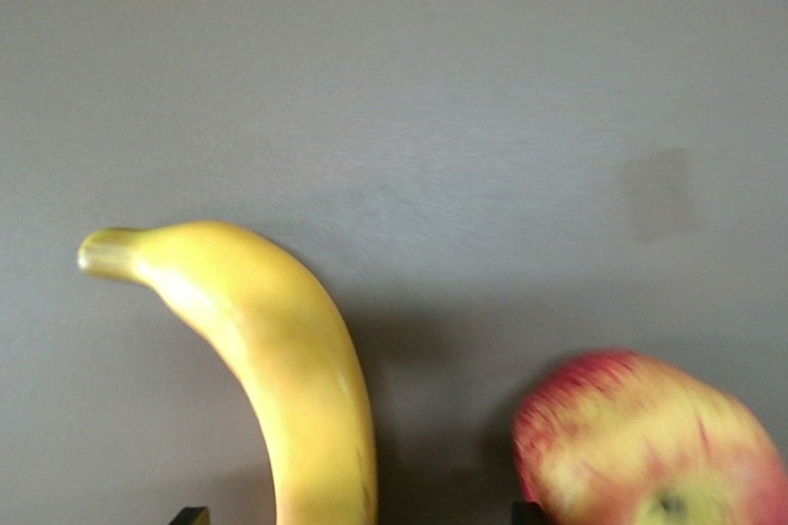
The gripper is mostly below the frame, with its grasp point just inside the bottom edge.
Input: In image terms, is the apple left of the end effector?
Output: No
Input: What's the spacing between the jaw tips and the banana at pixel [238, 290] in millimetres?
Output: The separation between the fingertips and the banana measures 83 mm.
